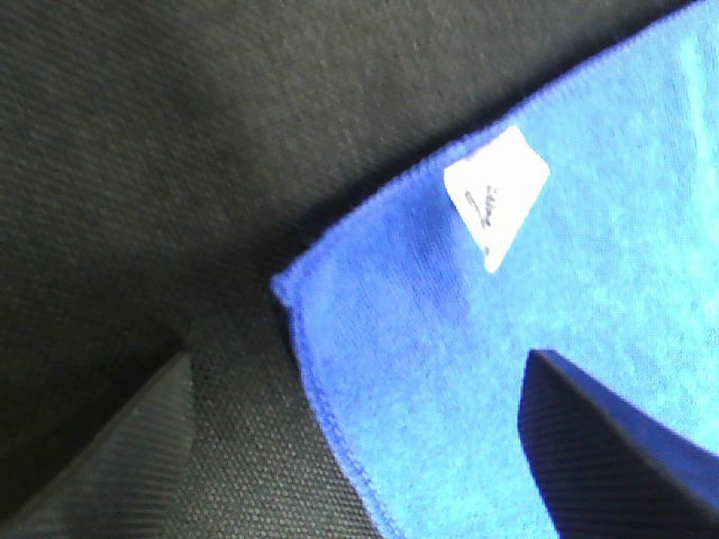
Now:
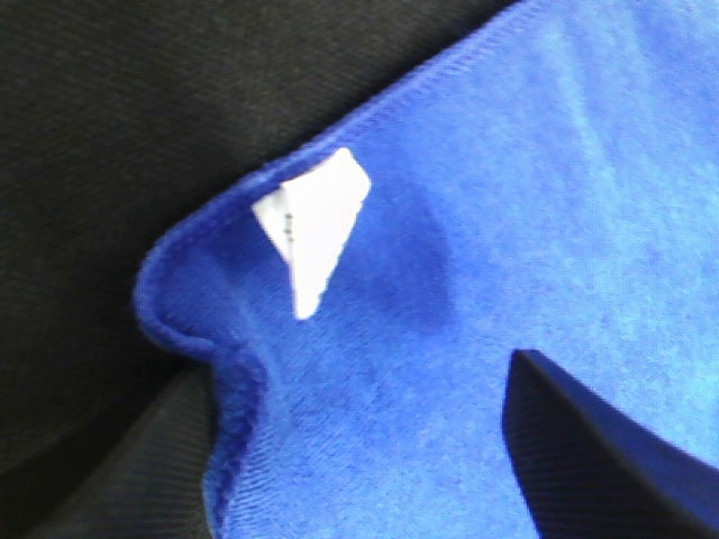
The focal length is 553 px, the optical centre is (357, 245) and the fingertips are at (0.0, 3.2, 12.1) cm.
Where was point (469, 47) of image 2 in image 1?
[622, 51]
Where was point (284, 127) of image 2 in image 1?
[468, 105]
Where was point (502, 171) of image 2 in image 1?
[632, 161]
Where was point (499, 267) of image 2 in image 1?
[617, 246]
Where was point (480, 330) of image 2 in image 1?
[595, 299]
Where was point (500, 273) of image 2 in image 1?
[617, 251]
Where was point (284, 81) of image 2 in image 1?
[473, 66]
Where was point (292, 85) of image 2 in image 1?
[478, 70]
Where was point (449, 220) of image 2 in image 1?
[584, 199]
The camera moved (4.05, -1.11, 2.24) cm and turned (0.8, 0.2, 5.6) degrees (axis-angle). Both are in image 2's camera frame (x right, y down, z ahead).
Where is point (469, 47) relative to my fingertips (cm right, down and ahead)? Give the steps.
Same point in image 1: (622, 51)
Lens distortion: small
With the camera's turn undone = (622, 51) rotated by (-0.8, -0.2, -5.6) degrees = (599, 35)
Shift in x = 599 - 469 = 130 px
Pixels from centre = 599 - 357 = 242 px
Depth = (focal length × move right - pixels from centre × move ahead) / shift = (553 × 4.05 - 242 × 2.24) / 130 = (2239.65 - 542.08) / 130 = 1697.57 / 130 = 13.1 cm
Right of the camera = (x - centre x) × depth / focal length = (469 - 357) × 13.1 / 553 = 2.7 cm
Down from the camera = (y - centre y) × depth / focal length = (47 - 245) × 13.1 / 553 = -4.7 cm
Offset = (right, down, depth) - fingertips = (2.7, -4.7, 13.1) - (0.0, 3.2, 12.1) = (2.7, -7.9, 1.0) cm
Between the fingers? no
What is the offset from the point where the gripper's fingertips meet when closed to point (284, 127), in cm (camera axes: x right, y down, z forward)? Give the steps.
Same point in image 1: (468, 105)
Lens distortion: small
With the camera's turn undone = (468, 105) rotated by (-0.8, -0.2, -5.6) degrees = (452, 103)
Shift in x = 452 - 284 = 168 px
Pixels from centre = 452 - 357 = 95 px
Depth = (focal length × move right - pixels from centre × move ahead) / shift = (553 × 4.05 - 95 × 2.24) / 168 = (2239.65 - 212.8) / 168 = 2026.85 / 168 = 12.1 cm
Right of the camera = (x - centre x) × depth / focal length = (284 - 357) × 12.1 / 553 = -1.6 cm
Down from the camera = (y - centre y) × depth / focal length = (127 - 245) × 12.1 / 553 = -2.6 cm
Offset = (right, down, depth) - fingertips = (-1.6, -2.6, 12.1) - (0.0, 3.2, 12.1) = (-1.6, -5.8, 0.0) cm
Between the fingers? no
